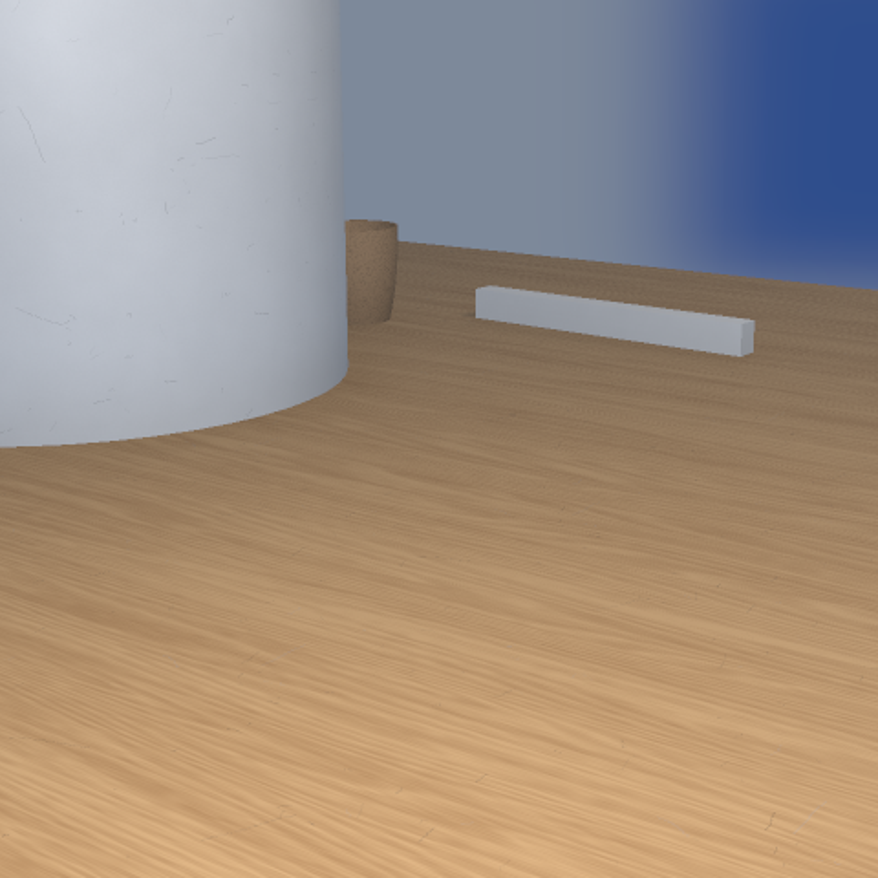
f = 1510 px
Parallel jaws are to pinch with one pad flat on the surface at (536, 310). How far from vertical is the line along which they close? 90°.
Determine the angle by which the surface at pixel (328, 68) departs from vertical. 0°.
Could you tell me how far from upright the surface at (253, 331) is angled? 1°.
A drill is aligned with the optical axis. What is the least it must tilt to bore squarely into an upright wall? 16°.
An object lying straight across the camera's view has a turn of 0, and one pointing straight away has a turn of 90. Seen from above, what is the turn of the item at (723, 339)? 40°.
